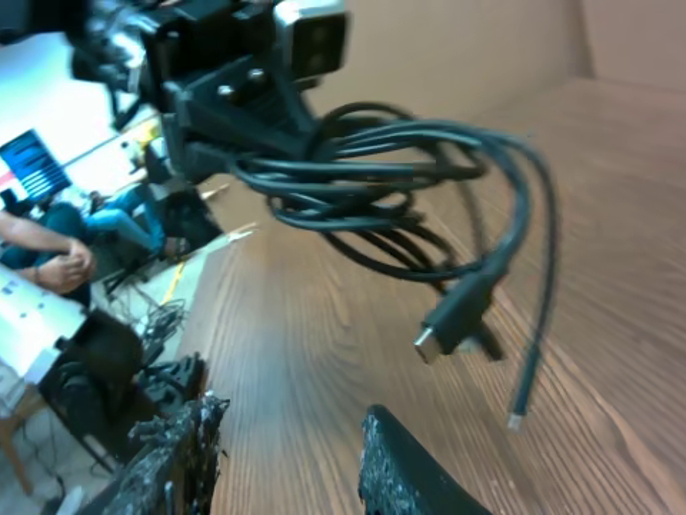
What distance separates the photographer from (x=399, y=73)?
35.10 inches

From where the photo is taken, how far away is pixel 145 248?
3593 mm

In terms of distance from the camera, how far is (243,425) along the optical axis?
0.472m

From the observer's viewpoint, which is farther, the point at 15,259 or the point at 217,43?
the point at 15,259

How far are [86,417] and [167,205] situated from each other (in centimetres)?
352.8

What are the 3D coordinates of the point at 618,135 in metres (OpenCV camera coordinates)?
(0.368, -0.165, 0.662)

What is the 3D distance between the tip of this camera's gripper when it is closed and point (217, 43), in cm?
20.9

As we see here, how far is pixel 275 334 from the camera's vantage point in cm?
59.5

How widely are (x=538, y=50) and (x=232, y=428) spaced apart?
862 mm

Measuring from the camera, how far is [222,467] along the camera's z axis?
1.428 ft

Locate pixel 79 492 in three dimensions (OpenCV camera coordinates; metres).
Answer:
(-1.037, 0.927, 1.718)

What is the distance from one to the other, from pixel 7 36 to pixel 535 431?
0.434 meters

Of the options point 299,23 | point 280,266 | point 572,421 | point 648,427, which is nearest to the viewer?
point 299,23

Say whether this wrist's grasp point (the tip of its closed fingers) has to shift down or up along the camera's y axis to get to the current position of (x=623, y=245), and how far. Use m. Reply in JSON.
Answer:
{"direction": "up", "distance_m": 0.046}

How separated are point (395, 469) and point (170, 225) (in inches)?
153.57

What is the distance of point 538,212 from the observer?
58.4 cm

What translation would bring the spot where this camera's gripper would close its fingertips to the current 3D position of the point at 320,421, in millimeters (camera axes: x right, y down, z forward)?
(-12, 119, 340)

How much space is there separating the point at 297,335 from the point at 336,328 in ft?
0.171

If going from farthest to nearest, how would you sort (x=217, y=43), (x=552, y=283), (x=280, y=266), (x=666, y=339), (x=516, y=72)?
1. (x=516, y=72)
2. (x=280, y=266)
3. (x=552, y=283)
4. (x=666, y=339)
5. (x=217, y=43)

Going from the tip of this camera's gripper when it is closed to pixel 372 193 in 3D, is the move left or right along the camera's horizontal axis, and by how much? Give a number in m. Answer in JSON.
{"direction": "right", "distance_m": 0.020}

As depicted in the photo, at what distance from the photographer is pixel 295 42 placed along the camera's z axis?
0.279 meters

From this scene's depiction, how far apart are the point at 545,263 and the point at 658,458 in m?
0.223

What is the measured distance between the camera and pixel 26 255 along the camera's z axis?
1678 mm

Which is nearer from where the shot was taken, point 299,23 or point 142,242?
point 299,23

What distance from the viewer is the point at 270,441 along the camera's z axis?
437 millimetres

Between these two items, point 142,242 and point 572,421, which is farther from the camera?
point 142,242

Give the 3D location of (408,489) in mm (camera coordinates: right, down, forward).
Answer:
(9, 31, 64)
